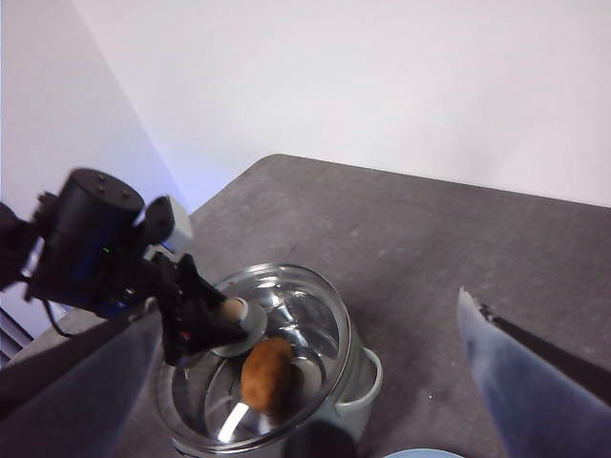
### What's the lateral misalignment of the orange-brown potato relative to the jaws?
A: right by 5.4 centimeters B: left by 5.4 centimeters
B

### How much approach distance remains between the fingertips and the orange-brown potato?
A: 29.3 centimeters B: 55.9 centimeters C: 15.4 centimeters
A

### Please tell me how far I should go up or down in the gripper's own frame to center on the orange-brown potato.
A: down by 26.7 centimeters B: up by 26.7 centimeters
A

